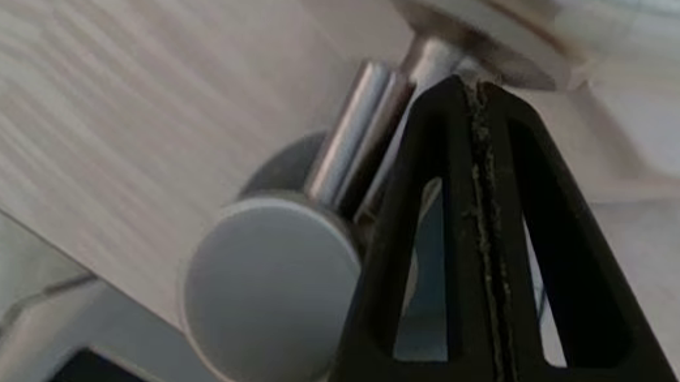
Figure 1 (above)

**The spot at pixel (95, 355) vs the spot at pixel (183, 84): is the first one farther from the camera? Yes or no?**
Yes.

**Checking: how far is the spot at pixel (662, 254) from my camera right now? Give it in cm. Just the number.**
34

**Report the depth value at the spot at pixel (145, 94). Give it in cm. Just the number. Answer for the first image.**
37

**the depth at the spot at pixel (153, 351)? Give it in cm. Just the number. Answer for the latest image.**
90

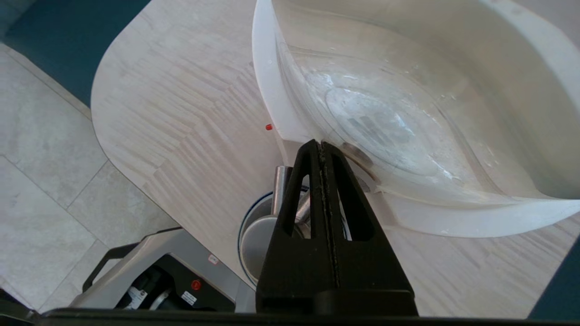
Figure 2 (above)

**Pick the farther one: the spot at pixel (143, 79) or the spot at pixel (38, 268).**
spot at pixel (38, 268)

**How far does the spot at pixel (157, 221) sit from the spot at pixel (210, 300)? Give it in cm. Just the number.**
45

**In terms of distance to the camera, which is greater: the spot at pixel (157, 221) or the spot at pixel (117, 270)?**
spot at pixel (157, 221)

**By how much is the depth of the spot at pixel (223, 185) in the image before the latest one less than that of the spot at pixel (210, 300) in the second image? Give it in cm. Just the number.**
47

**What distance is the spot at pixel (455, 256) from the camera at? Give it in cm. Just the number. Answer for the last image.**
33

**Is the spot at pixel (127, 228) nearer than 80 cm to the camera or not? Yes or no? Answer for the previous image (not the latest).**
Yes.

